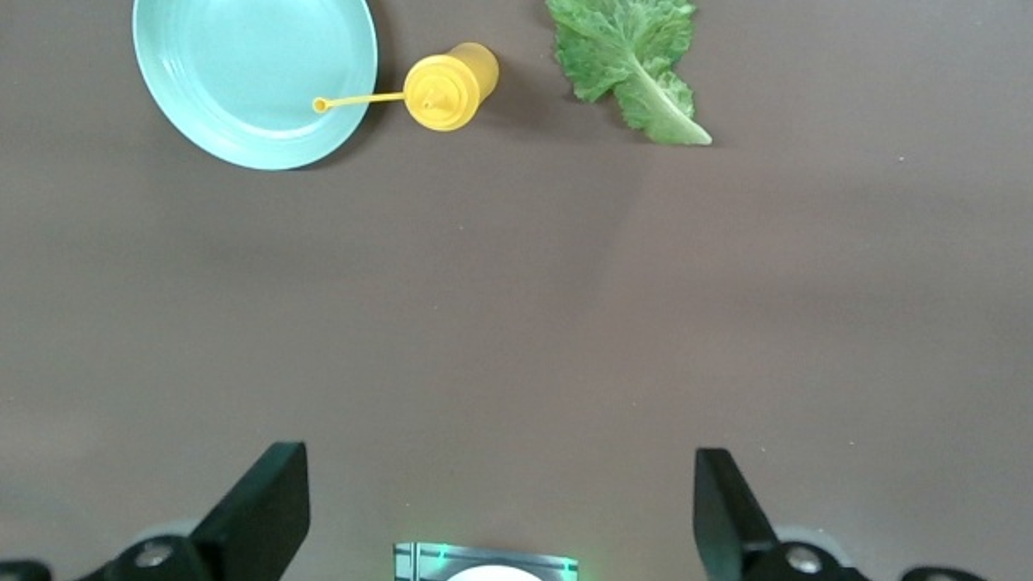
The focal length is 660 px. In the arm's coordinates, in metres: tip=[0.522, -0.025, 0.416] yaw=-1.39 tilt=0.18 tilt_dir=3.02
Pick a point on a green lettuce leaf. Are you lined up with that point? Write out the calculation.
Green lettuce leaf: pixel (620, 9)
Spot straight below the gripper: (559, 154)
Offset right in the image ≈ 0.049 m
Offset up in the image ≈ 0.117 m
Image right, in the arm's axes = (cos(yaw), sin(yaw)) = (cos(-1.39), sin(-1.39)) = (0.180, -0.984)
Image up, in the arm's axes = (-sin(yaw), cos(yaw)) = (0.984, 0.180)
Move = offset right × image right + offset up × image up = 0.049 × (0.180, -0.984) + 0.117 × (0.984, 0.180) = (0.124, -0.027) m
Goal = tip + move = (0.522, -0.025) + (0.124, -0.027) = (0.646, -0.052) m
Length of the move = √(0.124² + (-0.027)²) = 0.127 m
Lined up (within 0.02 m)? 0.127 ≥ 0.02, so no
